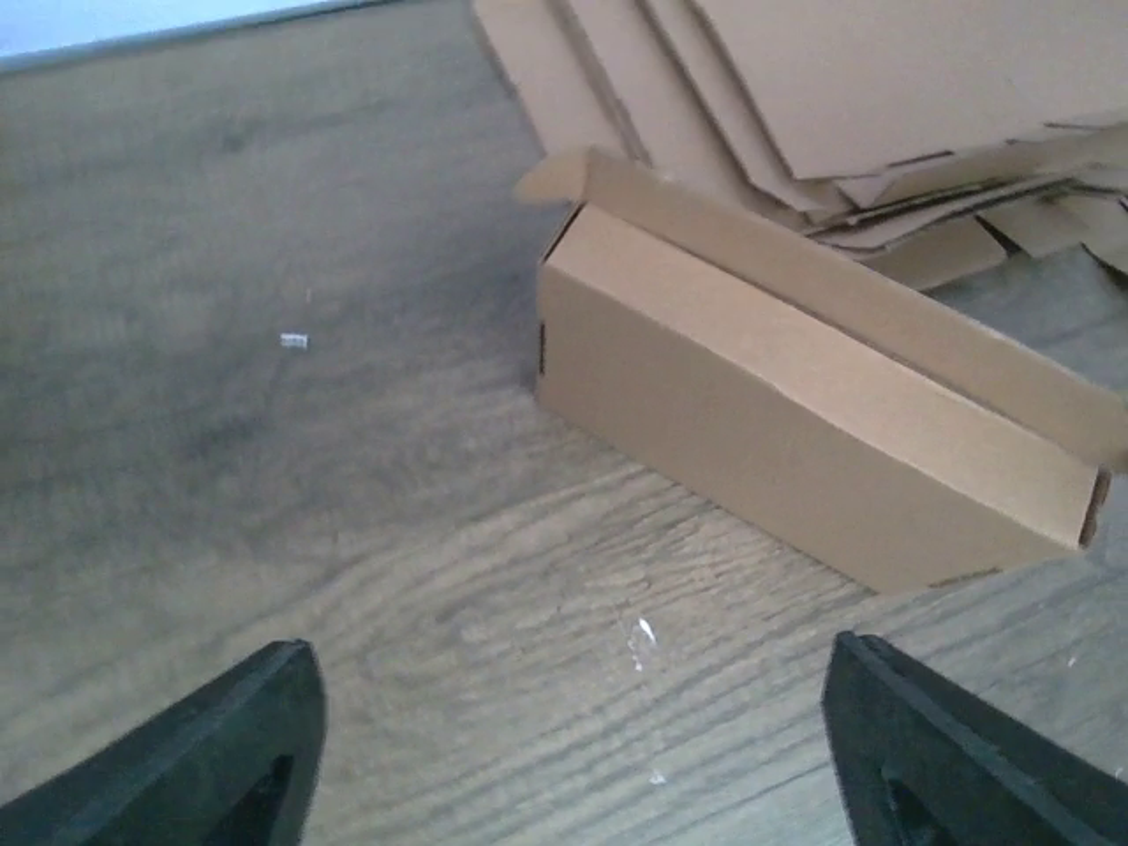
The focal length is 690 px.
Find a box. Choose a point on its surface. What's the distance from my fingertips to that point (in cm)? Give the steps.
Where the fingertips would meet: pixel (575, 680), depth ≈ 9.5 cm
Box: pixel (843, 413), depth ≈ 22.6 cm
Ahead = object depth − fingertip depth = 22.6 − 9.5 = 13.1 cm
Right of the fingertips ≈ 8.9 cm
Down from the fingertips ≈ -4.0 cm
Straight-line distance = √(ahead² + right² + down²) = √(13.1² + 8.9² + (-4.0)²) = 16.3 cm
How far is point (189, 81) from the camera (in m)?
0.43
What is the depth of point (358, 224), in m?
0.40
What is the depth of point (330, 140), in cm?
41.9
